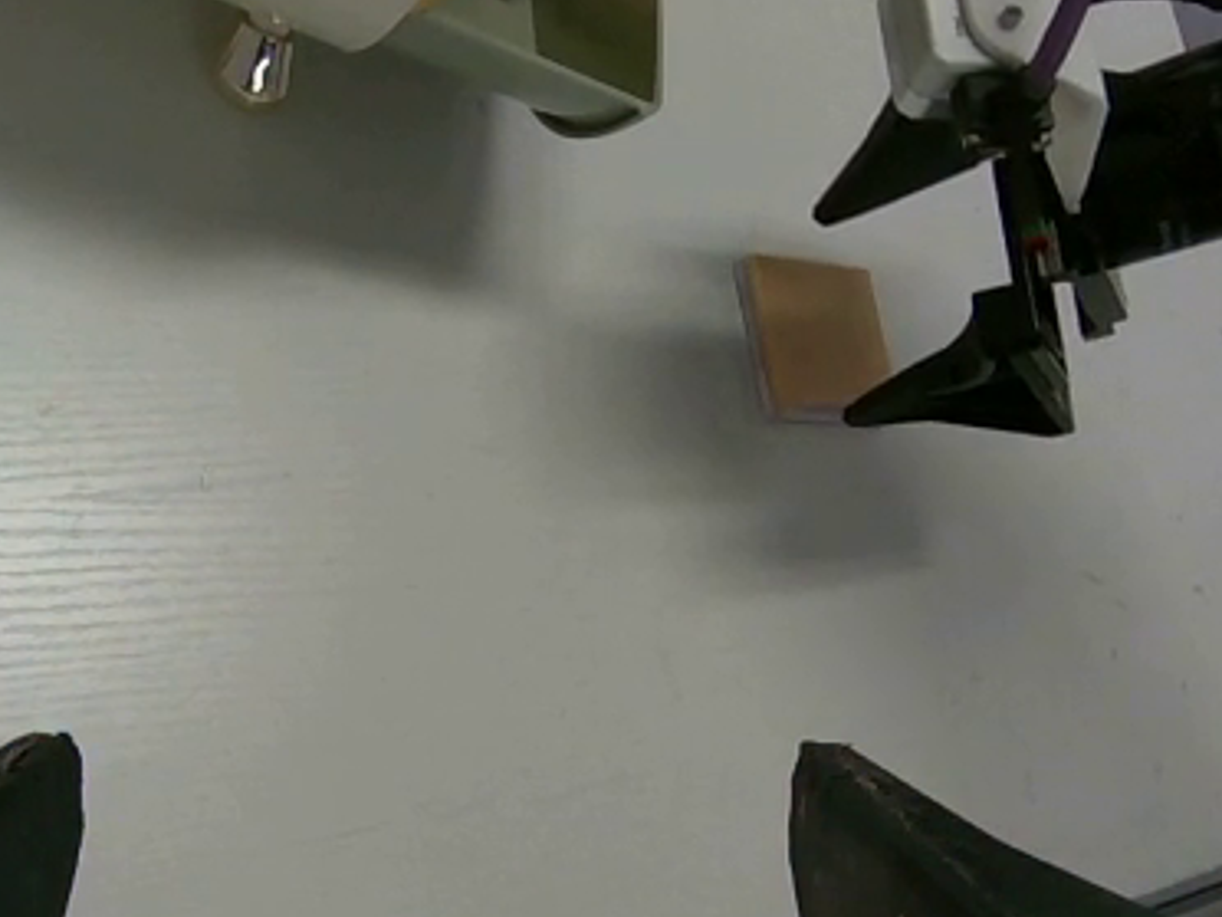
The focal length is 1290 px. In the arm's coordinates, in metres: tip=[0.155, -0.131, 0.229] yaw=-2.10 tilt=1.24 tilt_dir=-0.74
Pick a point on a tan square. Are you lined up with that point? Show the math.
Tan square: pixel (816, 333)
Going straight down, the gripper lands at: (6, 898)
Error right in the image ≈ 0.283 m
Error up in the image ≈ 0.235 m
Image right, in the arm's axes = (cos(yaw), sin(yaw)) = (cos(-2.10), sin(-2.10)) = (-0.505, -0.863)
Image up, in the arm's axes = (-sin(yaw), cos(yaw)) = (0.863, -0.505)
Move = error right × image right + error up × image up = 0.283 × (-0.505, -0.863) + 0.235 × (0.863, -0.505) = (0.060, -0.363) m
New position = tip + move = (0.155, -0.131) + (0.060, -0.363) = (0.215, -0.494) m
Distance to move = √(0.060² + (-0.363)²) = 0.368 m
Lined up (within 0.02 m)? 0.368 ≥ 0.02, so no
